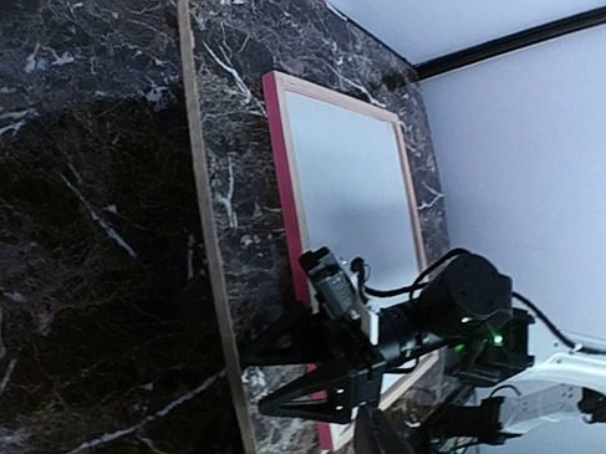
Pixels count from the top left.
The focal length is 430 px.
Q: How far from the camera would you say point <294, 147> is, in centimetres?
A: 46.1 cm.
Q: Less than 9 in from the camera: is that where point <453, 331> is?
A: No.
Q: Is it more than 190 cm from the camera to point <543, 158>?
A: No.
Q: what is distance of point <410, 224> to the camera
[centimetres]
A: 71.1 cm.
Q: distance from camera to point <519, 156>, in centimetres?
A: 86.1 cm.
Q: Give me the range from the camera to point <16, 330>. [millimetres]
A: 227 mm.
